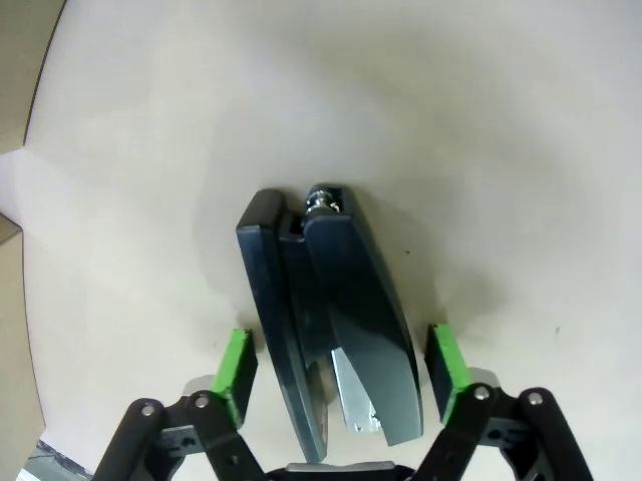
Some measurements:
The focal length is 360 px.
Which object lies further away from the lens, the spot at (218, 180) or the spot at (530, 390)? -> spot at (218, 180)
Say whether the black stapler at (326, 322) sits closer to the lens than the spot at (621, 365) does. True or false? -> true
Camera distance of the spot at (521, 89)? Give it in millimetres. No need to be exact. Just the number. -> 97
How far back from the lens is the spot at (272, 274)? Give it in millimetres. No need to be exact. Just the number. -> 101
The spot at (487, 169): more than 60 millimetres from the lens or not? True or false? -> true
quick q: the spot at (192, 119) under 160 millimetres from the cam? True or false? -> true
